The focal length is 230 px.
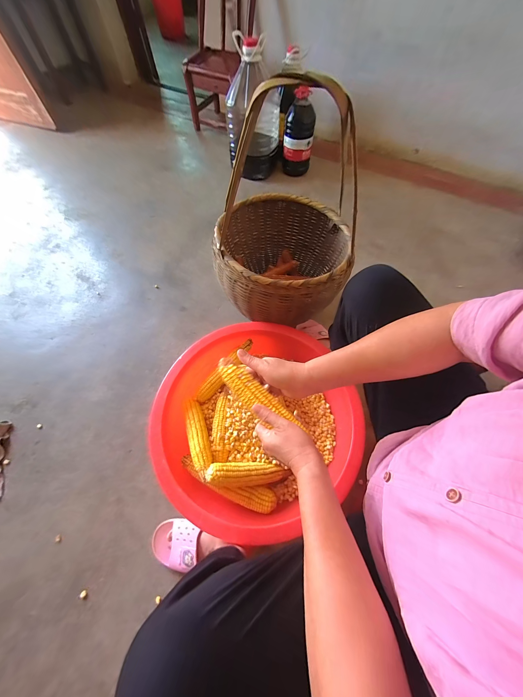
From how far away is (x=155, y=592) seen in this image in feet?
1.75

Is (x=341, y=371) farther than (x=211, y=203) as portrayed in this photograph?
No

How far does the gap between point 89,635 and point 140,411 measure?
1.593ft

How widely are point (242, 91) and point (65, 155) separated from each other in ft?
3.78

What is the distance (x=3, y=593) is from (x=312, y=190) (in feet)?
5.95

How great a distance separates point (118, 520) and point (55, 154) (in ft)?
6.56

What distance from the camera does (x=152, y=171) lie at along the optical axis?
1.29 metres

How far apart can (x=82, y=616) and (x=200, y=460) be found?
1.413ft

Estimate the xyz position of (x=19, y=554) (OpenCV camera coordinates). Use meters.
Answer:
(-0.585, 0.500, 0.555)

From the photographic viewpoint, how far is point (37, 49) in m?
1.40

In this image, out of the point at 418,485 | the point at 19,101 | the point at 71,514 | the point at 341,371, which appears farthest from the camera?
the point at 19,101

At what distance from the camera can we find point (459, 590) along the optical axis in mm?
169

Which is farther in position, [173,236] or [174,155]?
[174,155]

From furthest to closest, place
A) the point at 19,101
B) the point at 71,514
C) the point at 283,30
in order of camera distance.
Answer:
the point at 19,101 > the point at 283,30 > the point at 71,514

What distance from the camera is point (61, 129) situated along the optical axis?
4.889 feet

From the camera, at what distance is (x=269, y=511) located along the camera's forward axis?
0.52m

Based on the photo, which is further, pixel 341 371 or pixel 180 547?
pixel 180 547

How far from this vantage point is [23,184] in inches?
48.73

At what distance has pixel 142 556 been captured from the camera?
0.56m

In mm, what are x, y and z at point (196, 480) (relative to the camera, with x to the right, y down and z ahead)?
(-157, 318, 553)

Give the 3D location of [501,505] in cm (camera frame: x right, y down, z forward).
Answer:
(18.4, 12.0, 17.6)

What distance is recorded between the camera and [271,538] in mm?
458

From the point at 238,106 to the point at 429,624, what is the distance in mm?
1598
